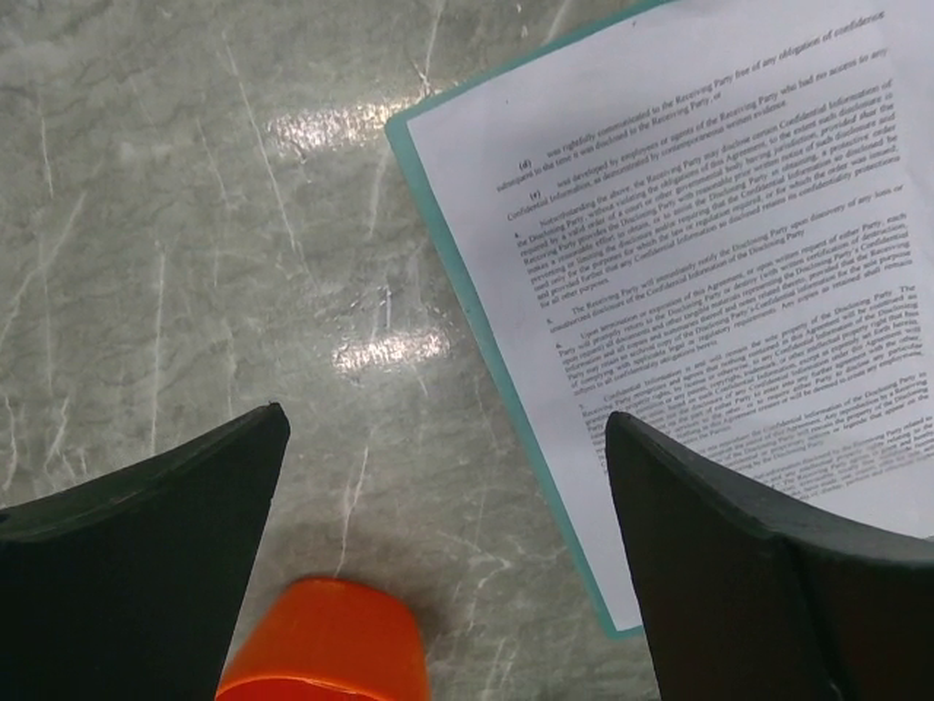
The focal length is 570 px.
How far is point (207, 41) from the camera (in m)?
0.227
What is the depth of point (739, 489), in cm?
9.2
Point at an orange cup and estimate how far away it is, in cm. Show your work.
Position in the image: (336, 641)
Edges: (247, 639), (419, 639)
Apparent size = 419 − 247 = 172 px
Actual size ≈ 8.8 cm
Distance = focal length × actual size / apparent size = 570 × 8.8 / 172 = 29.2 cm
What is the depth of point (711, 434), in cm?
28.6
